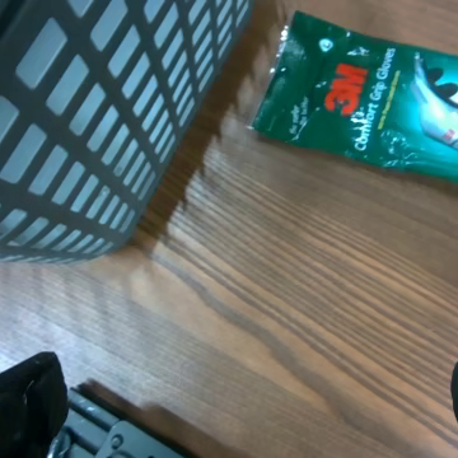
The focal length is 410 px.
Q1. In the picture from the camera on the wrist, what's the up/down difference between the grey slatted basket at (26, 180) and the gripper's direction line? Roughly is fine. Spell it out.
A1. up: one centimetre

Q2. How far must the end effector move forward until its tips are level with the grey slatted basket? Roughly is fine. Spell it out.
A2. eleven centimetres

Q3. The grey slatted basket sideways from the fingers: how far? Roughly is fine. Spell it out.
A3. left: eleven centimetres

